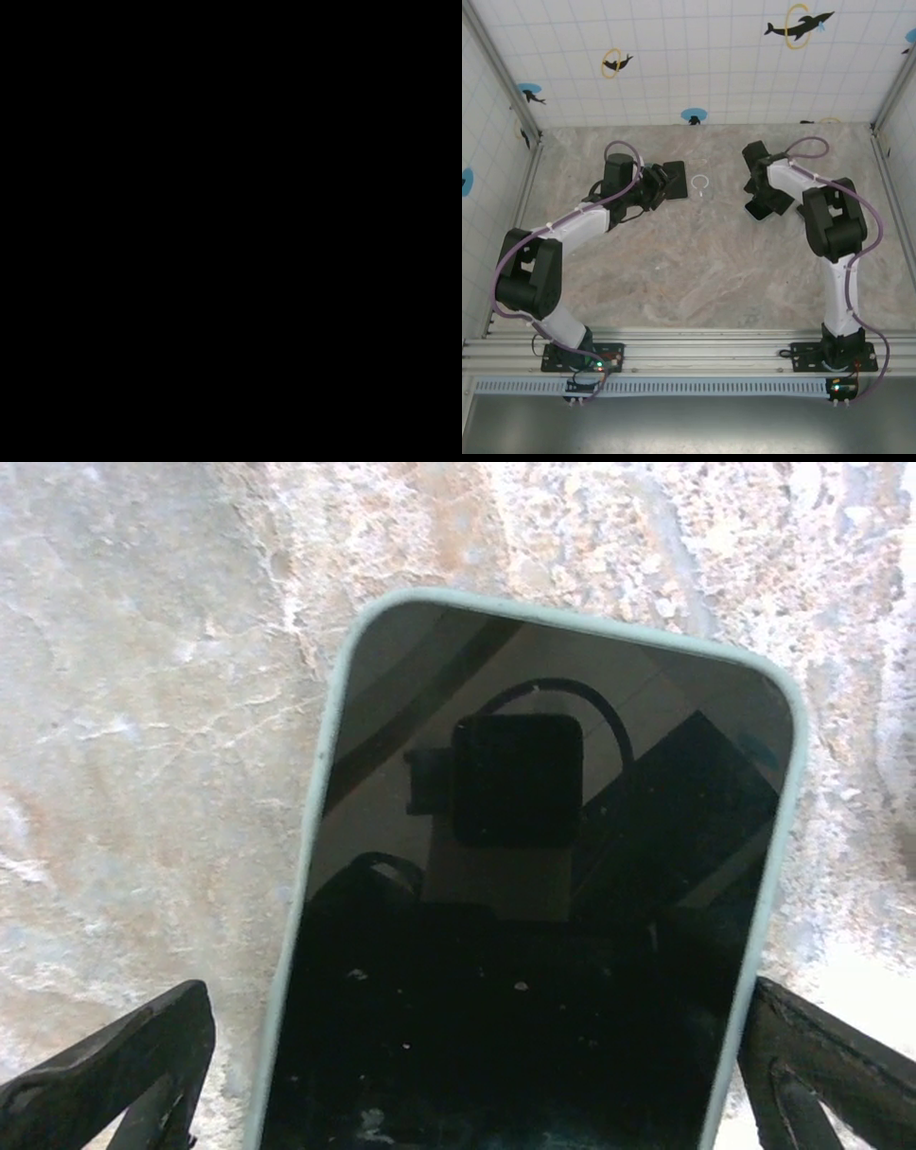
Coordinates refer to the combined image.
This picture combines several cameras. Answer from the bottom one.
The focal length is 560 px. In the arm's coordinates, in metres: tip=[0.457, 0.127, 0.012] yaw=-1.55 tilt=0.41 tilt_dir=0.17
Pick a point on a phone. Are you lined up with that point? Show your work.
Phone: at (530, 893)
Going straight down, the gripper lands at: (476, 1011)
Offset right in the image ~ 0.009 m
Offset up in the image ~ 0.020 m
Image right, in the arm's axes = (cos(yaw), sin(yaw)) = (cos(-1.55), sin(-1.55)) = (0.021, -1.000)
Image up, in the arm's axes = (-sin(yaw), cos(yaw)) = (1.000, 0.021)
Move = offset right * image right + offset up * image up = 0.009 * (0.021, -1.000) + 0.020 * (1.000, 0.021) = (0.020, -0.009) m
New position = tip + move = (0.457, 0.127) + (0.020, -0.009) = (0.477, 0.118) m
Distance to move = sqrt(0.020**2 + (-0.009)**2) = 0.022 m
Lined up (within 0.02 m)? 0.022 >= 0.02, so no
